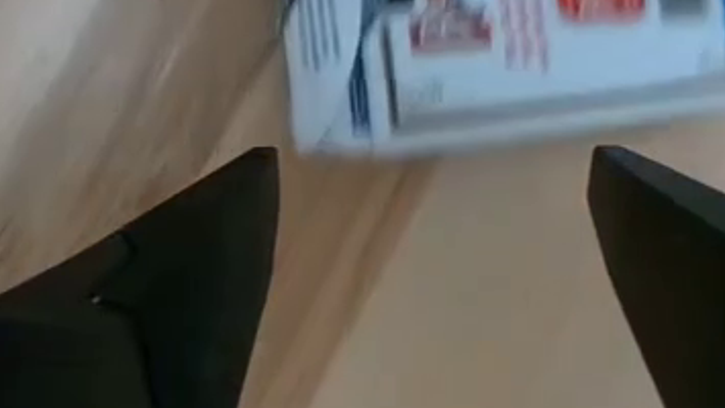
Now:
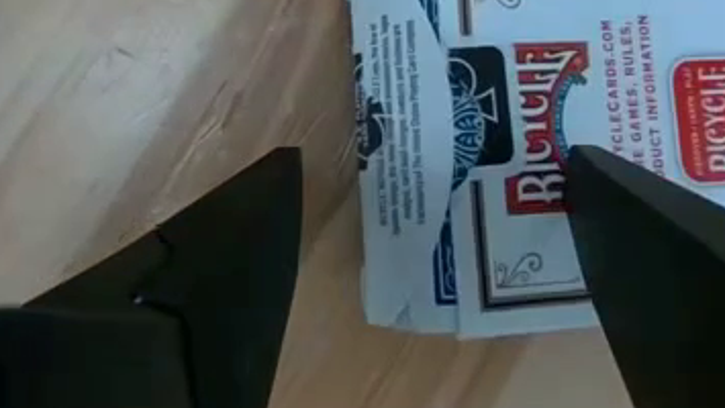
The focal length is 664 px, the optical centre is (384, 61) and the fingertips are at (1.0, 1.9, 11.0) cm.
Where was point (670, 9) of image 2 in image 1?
out of view
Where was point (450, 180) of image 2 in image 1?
[360, 25]
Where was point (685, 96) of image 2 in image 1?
out of view
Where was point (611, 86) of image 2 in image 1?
out of view
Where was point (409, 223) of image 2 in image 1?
[327, 61]
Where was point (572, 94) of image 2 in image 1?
out of view
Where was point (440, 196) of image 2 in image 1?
[352, 38]
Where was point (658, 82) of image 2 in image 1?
out of view
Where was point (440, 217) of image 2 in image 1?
[353, 54]
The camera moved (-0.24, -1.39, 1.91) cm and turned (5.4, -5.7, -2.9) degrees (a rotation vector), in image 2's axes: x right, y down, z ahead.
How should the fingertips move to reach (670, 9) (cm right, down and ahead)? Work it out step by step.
Same point in image 1: out of view, so can't triangulate
Estimated depth ≈ 11.8 cm
Right of the camera = (x - centre x) × depth / focal length = (670 - 384) × 11.8 / 664 = 5.1 cm
Down from the camera = (y - centre y) × depth / focal length = (9 - 61) × 11.8 / 664 = -0.9 cm
From the fingertips = (right, down, depth) - fingertips = (5.1, -0.9, 11.8) - (1.0, 1.9, 11.0) = (4.1, -2.8, 0.8) cm
Is that point where the fingertips would close? no
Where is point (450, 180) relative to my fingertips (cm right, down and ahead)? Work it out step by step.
Same point in image 1: (360, 25)
Lens distortion: small
Without the rotation = (360, 25) rotated by (-5.4, 5.7, 2.9) degrees = (426, 88)
Shift in y = 88 - 180 = -92 px
Pixels from centre = 88 - 61 = 27 px
Depth = (focal length × move down - pixels from centre × move ahead) / shift = (664 × (-1.39) - 27 × 1.91) / (-92) = (-922.96 - 51.57) / (-92) = -974.53 / (-92) = 10.6 cm
Right of the camera = (x - centre x) × depth / focal length = (450 - 384) × 10.6 / 664 = 1.1 cm
Down from the camera = (y - centre y) × depth / focal length = (180 - 61) × 10.6 / 664 = 1.9 cm
From the fingertips = (right, down, depth) - fingertips = (1.1, 1.9, 10.6) - (1.0, 1.9, 11.0) = (0.1, 0.0, -0.4) cm
Is that point where the fingertips would close? yes
